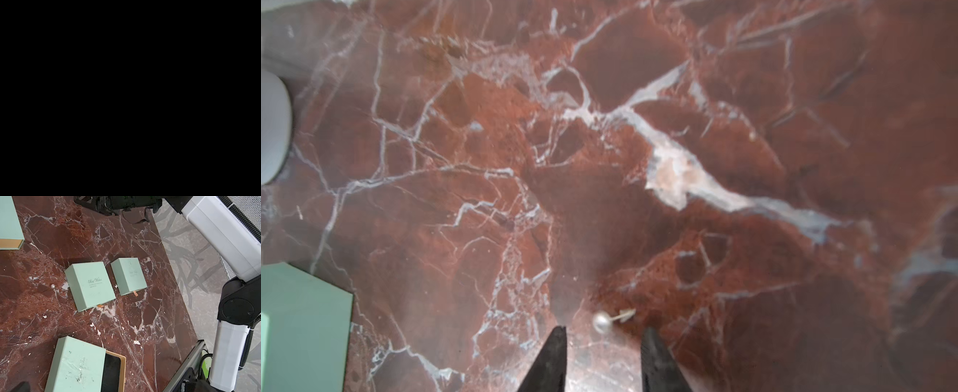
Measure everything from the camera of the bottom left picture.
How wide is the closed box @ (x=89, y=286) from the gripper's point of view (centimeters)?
9.4 centimeters
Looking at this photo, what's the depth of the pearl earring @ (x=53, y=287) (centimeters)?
33.4 centimeters
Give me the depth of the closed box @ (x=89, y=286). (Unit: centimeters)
35.1 centimeters
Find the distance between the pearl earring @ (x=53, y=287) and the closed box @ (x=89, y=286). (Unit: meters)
0.073 meters
